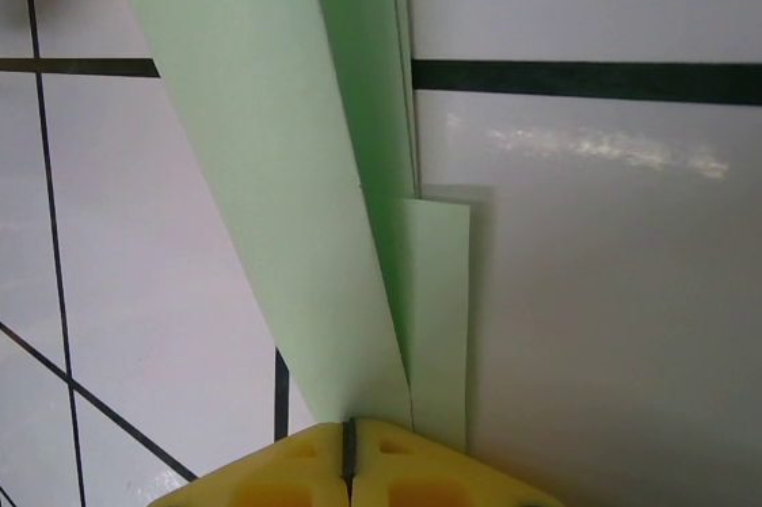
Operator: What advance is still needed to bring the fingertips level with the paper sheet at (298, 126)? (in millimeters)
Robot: Roughly 18 mm ahead of the tips.
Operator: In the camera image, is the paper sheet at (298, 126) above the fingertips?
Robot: Yes.
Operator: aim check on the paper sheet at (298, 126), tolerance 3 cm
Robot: no
